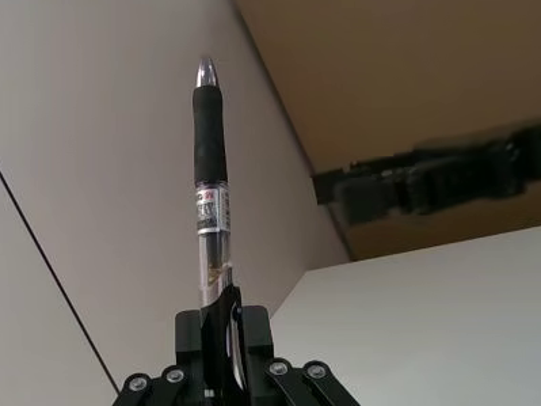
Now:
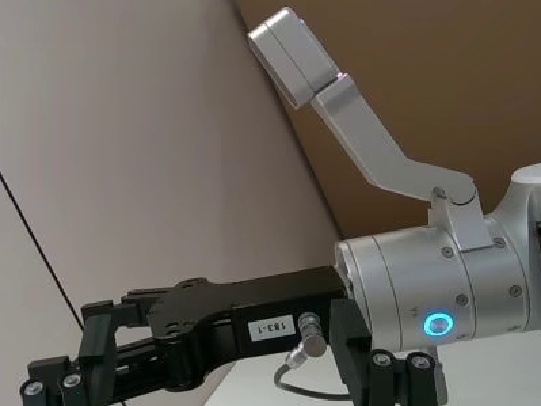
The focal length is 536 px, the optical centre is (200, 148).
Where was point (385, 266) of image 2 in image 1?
moved
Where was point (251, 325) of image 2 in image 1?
moved
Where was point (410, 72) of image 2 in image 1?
[411, 72]
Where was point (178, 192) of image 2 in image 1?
[179, 192]
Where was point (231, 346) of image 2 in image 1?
moved
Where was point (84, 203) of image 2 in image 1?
[85, 203]
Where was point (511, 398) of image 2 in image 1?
[514, 399]
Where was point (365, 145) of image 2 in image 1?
moved
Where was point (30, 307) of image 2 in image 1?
[31, 308]
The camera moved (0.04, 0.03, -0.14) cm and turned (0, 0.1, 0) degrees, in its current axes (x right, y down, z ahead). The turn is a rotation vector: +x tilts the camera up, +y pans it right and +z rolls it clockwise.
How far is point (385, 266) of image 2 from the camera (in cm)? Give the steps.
In image 1: it moved, so can't triangulate
Estimated depth ≈ 24.8 cm
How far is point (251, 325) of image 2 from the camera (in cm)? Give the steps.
In image 1: it moved, so can't triangulate
Estimated depth ≈ 24.6 cm
